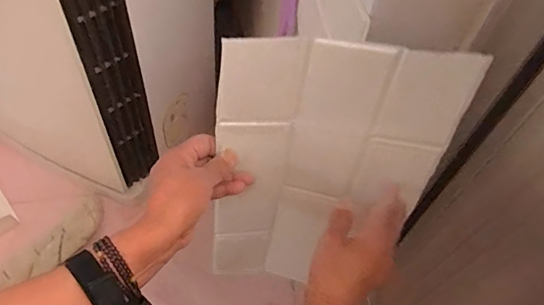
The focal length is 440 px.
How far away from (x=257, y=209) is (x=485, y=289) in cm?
26.7

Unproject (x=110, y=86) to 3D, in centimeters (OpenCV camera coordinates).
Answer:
(-24.4, -9.9, 67.3)

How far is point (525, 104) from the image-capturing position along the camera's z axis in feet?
1.257

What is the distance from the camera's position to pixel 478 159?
45.5 cm

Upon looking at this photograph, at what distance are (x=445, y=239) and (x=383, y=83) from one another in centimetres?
23.8

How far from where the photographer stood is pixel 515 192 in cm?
40.8

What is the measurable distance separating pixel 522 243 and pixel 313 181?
21.5cm

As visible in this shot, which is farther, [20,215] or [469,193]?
[20,215]

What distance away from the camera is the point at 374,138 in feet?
1.478

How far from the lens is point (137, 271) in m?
0.379

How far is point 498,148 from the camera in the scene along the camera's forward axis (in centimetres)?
42.5

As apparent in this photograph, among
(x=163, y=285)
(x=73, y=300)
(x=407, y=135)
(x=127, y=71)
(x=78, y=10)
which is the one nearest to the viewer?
(x=73, y=300)

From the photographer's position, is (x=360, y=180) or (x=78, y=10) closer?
(x=360, y=180)

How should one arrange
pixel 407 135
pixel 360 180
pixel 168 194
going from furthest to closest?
pixel 360 180 > pixel 407 135 > pixel 168 194

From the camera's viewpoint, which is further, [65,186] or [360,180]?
[65,186]

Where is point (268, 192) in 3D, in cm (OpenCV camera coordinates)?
(-0.5, 4.8, 53.1)

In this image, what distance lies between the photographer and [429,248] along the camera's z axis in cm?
57.7

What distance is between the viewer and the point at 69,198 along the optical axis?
89.8cm

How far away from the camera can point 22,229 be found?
33.78 inches

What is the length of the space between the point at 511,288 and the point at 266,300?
47.1 cm

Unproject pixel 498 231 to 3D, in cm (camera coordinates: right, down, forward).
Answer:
(22.1, 7.8, 43.7)

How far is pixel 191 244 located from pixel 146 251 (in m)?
0.442

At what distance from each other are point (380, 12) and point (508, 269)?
0.881ft
